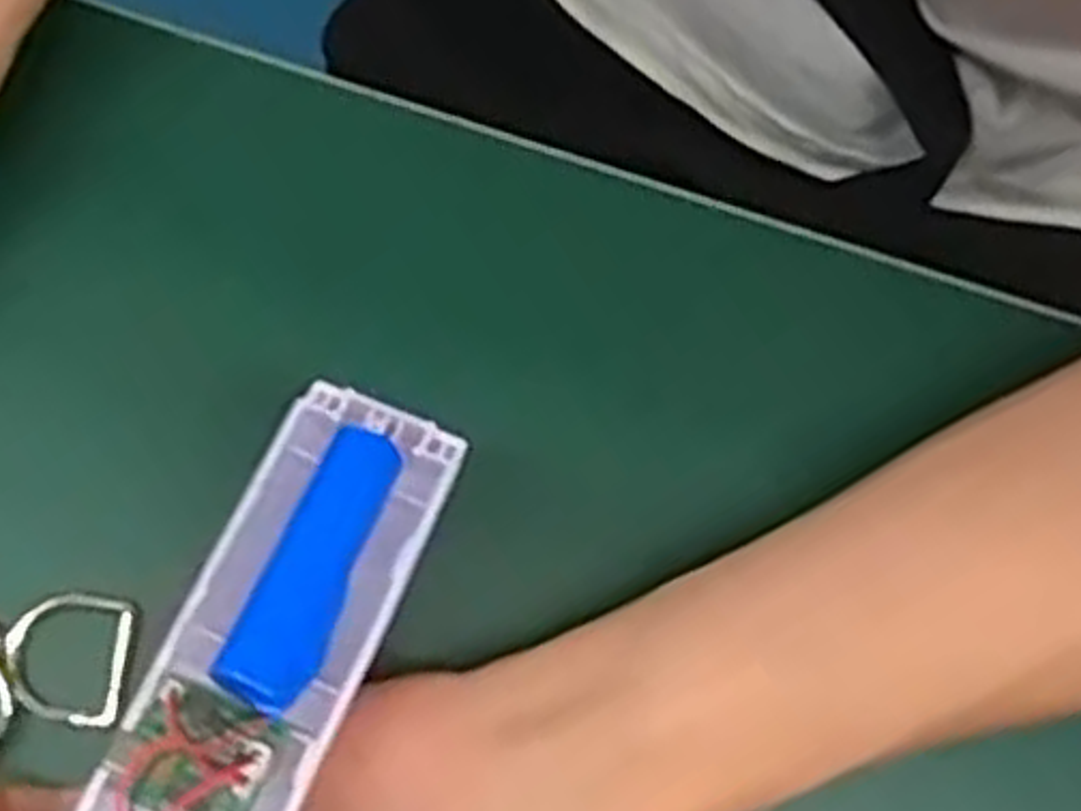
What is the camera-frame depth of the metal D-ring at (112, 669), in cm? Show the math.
Edge pixels: (71, 591), (71, 729)
Real size parallel to the image plane ≈ 3.5 cm
Size in the image = 729 - 591 = 138 px
Focal length ≈ 1370 px
Depth = focal length × real size / size in the image = 1370 × 3.5 / 138 = 34.7 cm
